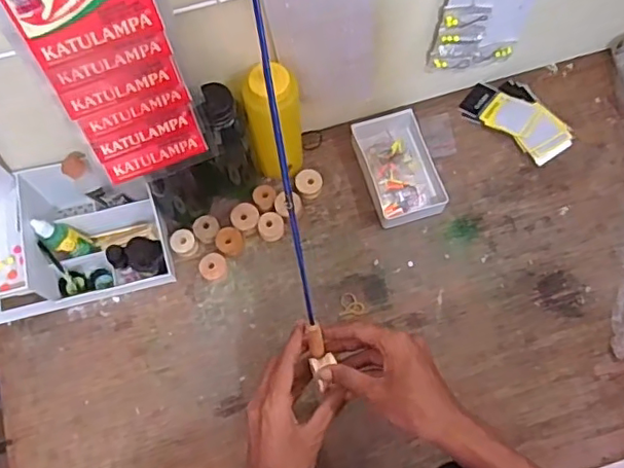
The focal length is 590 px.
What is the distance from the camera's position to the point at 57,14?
42.8cm

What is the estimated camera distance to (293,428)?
51.6 centimetres

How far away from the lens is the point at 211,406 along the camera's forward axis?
67.6 centimetres

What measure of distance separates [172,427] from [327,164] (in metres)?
0.374

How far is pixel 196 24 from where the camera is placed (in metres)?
0.570

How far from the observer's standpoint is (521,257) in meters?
0.727

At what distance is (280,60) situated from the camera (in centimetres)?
62.6

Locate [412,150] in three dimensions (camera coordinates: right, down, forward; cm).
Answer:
(13.3, -11.0, 78.1)

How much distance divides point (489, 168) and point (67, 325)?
563mm

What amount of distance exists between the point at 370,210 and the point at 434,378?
294 millimetres

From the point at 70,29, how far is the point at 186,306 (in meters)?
0.365

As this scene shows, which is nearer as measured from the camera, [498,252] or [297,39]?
[297,39]

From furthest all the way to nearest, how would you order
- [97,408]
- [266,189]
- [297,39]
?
[266,189] > [97,408] > [297,39]

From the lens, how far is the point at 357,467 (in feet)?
2.163

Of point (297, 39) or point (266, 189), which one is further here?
point (266, 189)

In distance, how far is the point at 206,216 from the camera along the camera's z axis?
2.408 feet

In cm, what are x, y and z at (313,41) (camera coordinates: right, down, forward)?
(0.1, -19.3, 59.5)

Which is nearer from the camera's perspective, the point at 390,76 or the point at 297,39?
the point at 297,39

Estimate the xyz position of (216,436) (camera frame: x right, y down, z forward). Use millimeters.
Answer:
(-108, 228, 665)

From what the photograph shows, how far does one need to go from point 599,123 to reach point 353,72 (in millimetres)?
363

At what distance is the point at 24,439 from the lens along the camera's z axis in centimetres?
66.1

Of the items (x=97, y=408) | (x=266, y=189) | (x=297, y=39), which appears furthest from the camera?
(x=266, y=189)

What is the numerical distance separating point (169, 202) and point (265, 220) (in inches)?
4.68
